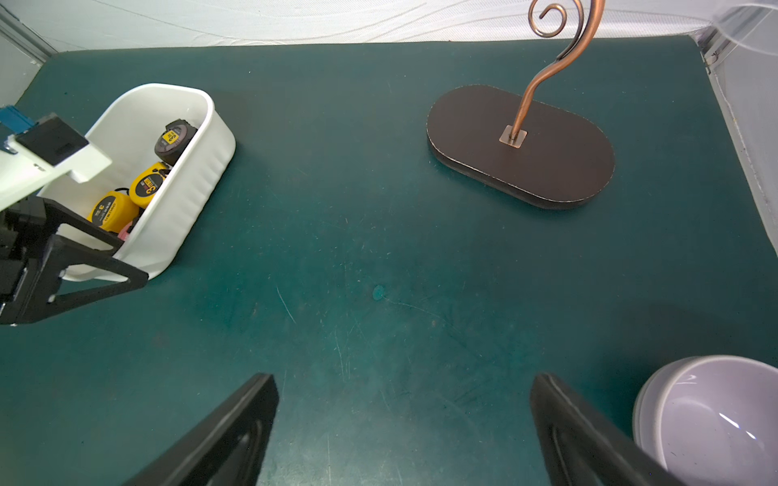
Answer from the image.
left/right + up/down from the gripper's centerline to the lilac bowl near <656, 403>
A rough figure will do. Reply in plain English.
Answer: 7 inches to the right and 3 inches down to line up with the lilac bowl near <656, 403>.
In this wrist-cam shot, is the dark grey tape measure near <174, 139> right of the fingers? Yes or no?
Answer: no
How much does the wrist need to advance for the fingertips to be even with the lilac bowl near <656, 403>? A rough figure will do. Answer in a sentence.
Answer: That'd be 2 inches.
